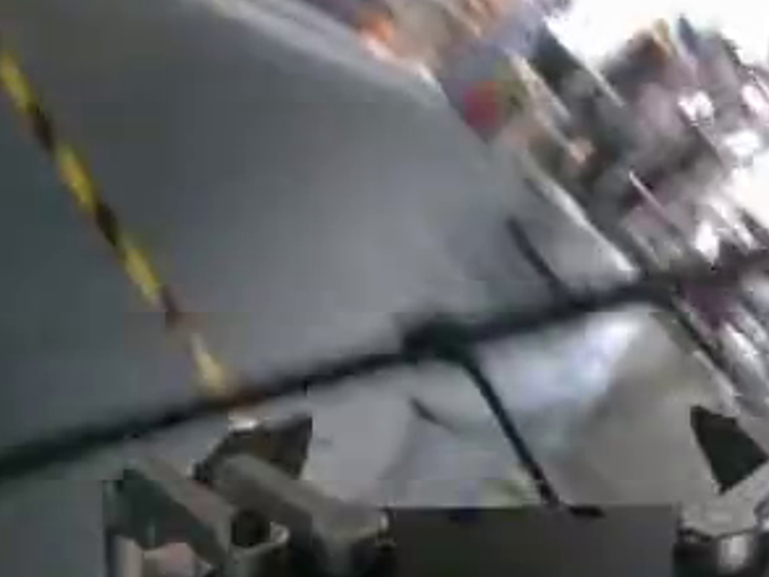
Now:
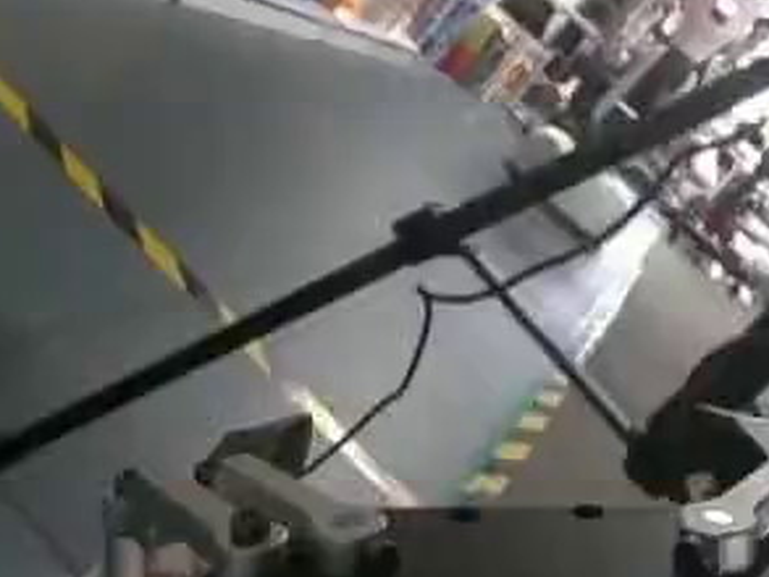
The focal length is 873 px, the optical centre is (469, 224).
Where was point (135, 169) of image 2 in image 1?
[131, 174]
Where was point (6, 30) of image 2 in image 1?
[26, 8]
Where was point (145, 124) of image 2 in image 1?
[151, 128]
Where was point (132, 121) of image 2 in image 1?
[138, 123]
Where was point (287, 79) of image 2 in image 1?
[304, 100]
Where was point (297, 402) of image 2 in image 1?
hidden
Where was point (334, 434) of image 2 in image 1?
hidden
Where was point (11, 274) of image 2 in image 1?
out of view
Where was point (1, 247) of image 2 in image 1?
out of view
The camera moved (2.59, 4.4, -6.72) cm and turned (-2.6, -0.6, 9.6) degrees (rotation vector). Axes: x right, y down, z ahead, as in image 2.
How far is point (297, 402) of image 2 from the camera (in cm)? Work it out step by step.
Match in image 1: hidden, so can't triangulate
Estimated depth ≈ 126.0 cm
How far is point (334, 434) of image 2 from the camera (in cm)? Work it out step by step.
Match in image 1: hidden, so can't triangulate
Estimated depth ≈ 125.9 cm
